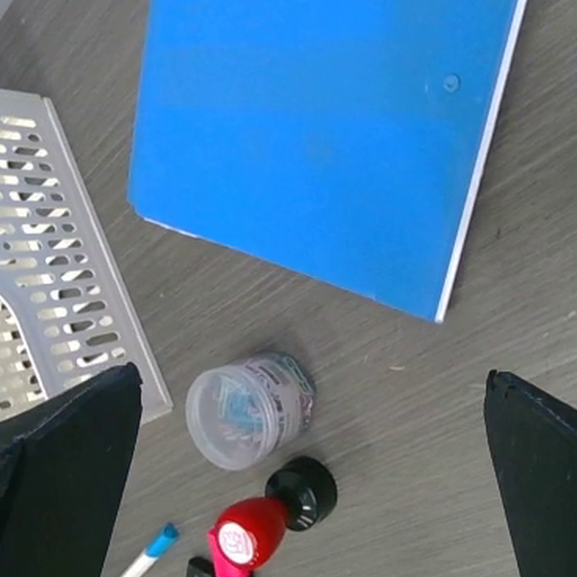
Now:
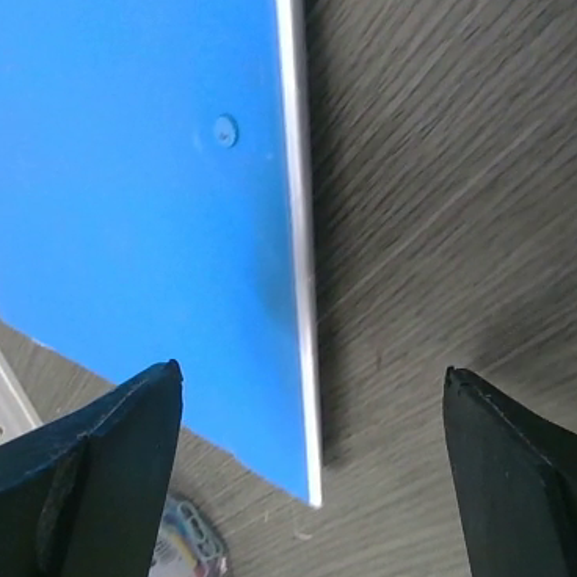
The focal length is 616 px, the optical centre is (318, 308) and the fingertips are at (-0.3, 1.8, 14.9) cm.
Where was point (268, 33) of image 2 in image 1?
[503, 23]
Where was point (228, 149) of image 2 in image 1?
[446, 95]
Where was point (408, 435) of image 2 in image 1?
[507, 280]
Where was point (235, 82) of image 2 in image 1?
[467, 53]
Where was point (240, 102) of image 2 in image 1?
[466, 66]
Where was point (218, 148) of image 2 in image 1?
[438, 93]
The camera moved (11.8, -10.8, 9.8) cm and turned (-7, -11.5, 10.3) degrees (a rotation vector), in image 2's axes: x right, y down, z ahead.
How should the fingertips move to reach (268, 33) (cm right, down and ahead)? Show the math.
Same point in image 1: (503, 23)
Lens distortion: small
Without the rotation = (503, 23) rotated by (7, 11.5, -10.3) degrees = (596, -149)
Parallax in x = 596 - 268 = 328 px
Pixels from centre = 596 - 318 = 278 px
Depth = (focal length × move right - pixels from centre × move ahead) / parallax = (616 × 11.8 - 278 × 9.8) / 328 = (7268.8 - 2724.4) / 328 = 4544.4 / 328 = 13.9 cm
Right of the camera = (x - centre x) × depth / focal length = (268 - 318) × 13.9 / 616 = -1.1 cm
Down from the camera = (y - centre y) × depth / focal length = (33 - 308) × 13.9 / 616 = -6.2 cm
From the fingertips = (right, down, depth) - fingertips = (-1.1, -6.2, 13.9) - (-0.3, 1.8, 14.9) = (-0.8, -8.0, -1.0) cm
Between the fingers? no
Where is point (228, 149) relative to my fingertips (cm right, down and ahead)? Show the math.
Same point in image 1: (446, 95)
Lens distortion: small
Without the rotation = (446, 95) rotated by (7, 11.5, -10.3) degrees = (540, -44)
Parallax in x = 540 - 228 = 312 px
Pixels from centre = 540 - 318 = 222 px
Depth = (focal length × move right - pixels from centre × move ahead) / parallax = (616 × 11.8 - 222 × 9.8) / 312 = (7268.8 - 2175.6) / 312 = 5093.2 / 312 = 16.3 cm
Right of the camera = (x - centre x) × depth / focal length = (228 - 318) × 16.3 / 616 = -2.4 cm
Down from the camera = (y - centre y) × depth / focal length = (149 - 308) × 16.3 / 616 = -4.2 cm
From the fingertips = (right, down, depth) - fingertips = (-2.4, -4.2, 16.3) - (-0.3, 1.8, 14.9) = (-2.1, -6.0, 1.4) cm
Between the fingers? no
